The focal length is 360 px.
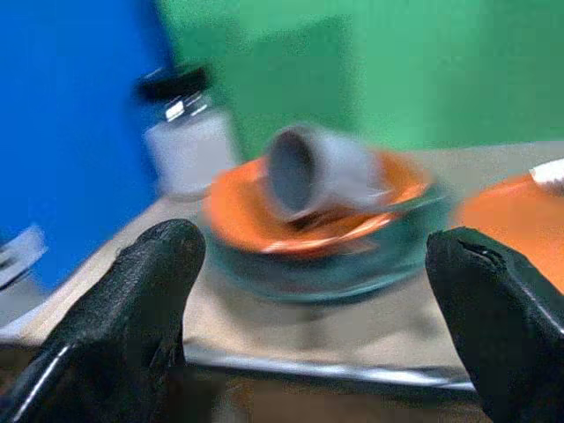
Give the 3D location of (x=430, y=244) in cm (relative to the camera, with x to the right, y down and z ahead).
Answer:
(4.0, 0.9, 9.9)

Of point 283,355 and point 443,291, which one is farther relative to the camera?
point 283,355

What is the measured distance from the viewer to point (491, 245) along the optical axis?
0.262ft

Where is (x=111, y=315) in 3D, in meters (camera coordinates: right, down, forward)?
(-0.030, 0.018, 0.061)

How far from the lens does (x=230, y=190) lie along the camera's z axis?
13.67 inches

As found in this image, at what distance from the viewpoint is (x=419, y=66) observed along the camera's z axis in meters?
0.418

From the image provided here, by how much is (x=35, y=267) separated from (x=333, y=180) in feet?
0.979

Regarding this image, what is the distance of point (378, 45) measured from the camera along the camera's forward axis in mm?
414

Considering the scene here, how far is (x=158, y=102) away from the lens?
40.5cm

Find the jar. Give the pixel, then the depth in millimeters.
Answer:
(189, 132), 428 millimeters

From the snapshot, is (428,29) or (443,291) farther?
(428,29)

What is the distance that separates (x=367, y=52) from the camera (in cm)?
42.0

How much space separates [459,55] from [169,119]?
0.339m

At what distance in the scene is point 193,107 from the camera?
42.5cm

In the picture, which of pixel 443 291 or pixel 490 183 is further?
pixel 490 183

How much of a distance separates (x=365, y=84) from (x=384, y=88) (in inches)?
0.95

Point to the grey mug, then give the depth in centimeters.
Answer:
(317,168), 27.8 centimeters

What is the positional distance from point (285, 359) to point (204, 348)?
62 millimetres

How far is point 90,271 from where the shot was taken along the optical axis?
0.373 meters
